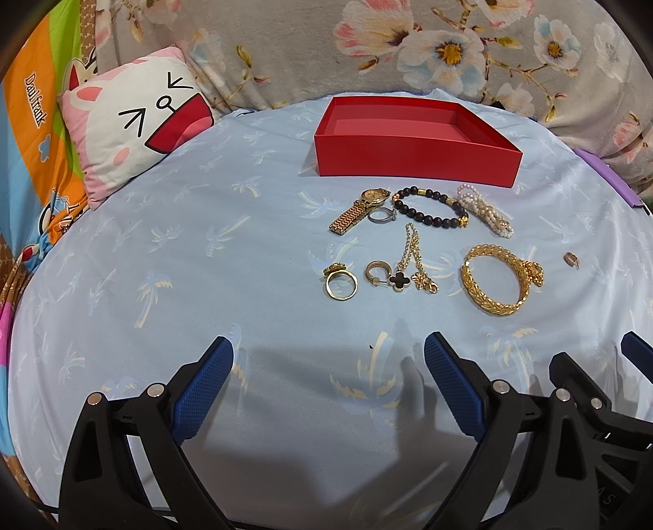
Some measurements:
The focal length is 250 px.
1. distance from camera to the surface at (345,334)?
5.4 in
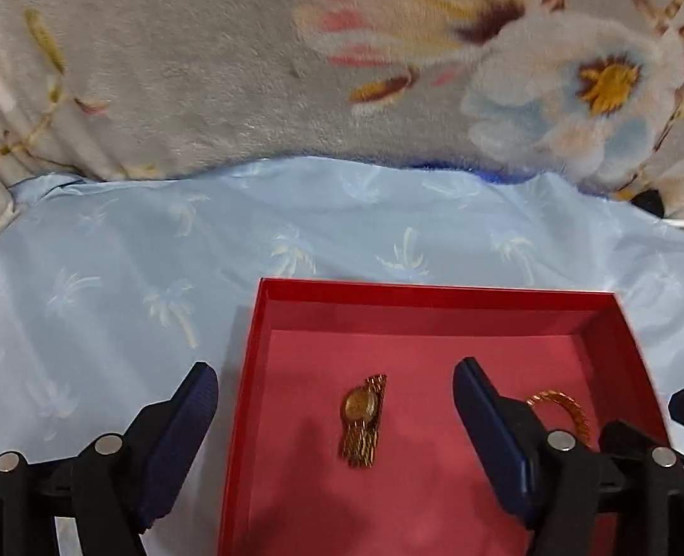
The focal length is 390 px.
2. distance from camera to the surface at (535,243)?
11.3 in
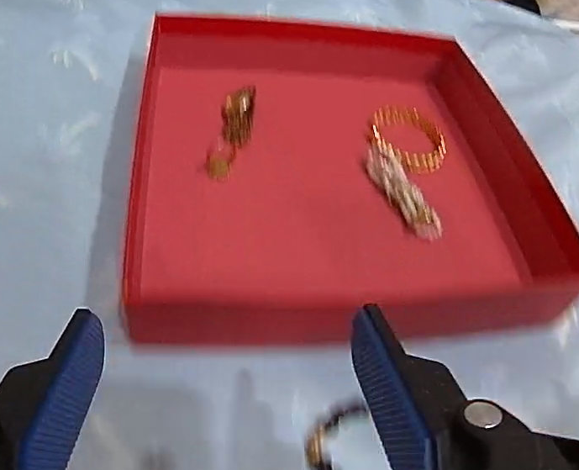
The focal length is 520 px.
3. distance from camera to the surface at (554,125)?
16.0 in
